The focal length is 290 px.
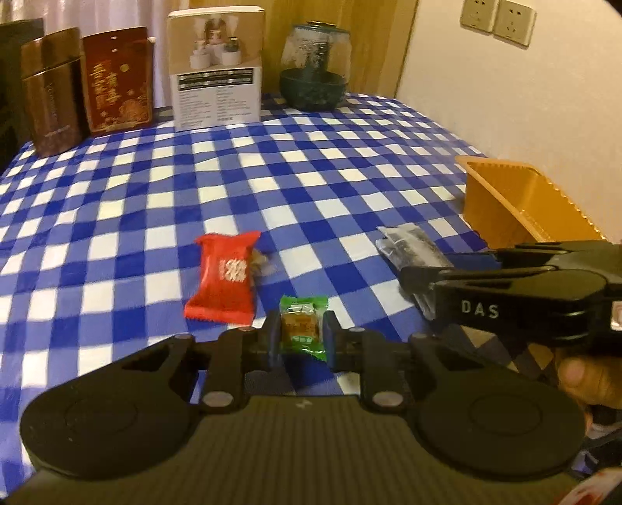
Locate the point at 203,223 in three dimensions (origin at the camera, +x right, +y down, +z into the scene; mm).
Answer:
(-90, -20, 254)

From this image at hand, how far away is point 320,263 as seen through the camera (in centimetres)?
23.5

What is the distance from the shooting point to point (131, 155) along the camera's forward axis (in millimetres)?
328

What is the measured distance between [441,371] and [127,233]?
0.26 meters

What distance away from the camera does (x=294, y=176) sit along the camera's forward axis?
325mm

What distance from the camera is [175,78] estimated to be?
336 millimetres

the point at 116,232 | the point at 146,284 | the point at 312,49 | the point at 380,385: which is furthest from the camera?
the point at 312,49

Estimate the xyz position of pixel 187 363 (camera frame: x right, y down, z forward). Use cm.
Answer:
(-3.6, 3.7, 8.1)

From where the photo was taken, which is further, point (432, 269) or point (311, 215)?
point (311, 215)

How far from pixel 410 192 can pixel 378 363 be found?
0.971ft

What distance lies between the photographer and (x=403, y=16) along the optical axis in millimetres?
502

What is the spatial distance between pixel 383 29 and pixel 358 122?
0.971 feet

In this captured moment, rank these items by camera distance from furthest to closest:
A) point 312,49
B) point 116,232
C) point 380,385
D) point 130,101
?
point 312,49 > point 130,101 > point 116,232 > point 380,385

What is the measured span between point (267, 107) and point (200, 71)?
164 millimetres

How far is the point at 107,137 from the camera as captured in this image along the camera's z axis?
0.36 m

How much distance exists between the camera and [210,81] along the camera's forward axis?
14.08 inches

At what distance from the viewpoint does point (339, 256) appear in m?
0.24

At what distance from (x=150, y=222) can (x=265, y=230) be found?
0.362 ft

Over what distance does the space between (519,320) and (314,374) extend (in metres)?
0.12

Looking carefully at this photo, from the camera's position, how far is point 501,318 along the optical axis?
0.10 meters

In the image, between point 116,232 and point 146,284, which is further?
point 116,232

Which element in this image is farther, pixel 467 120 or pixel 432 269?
pixel 467 120

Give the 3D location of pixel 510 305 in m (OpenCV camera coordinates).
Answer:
(0.085, 0.025, 0.095)
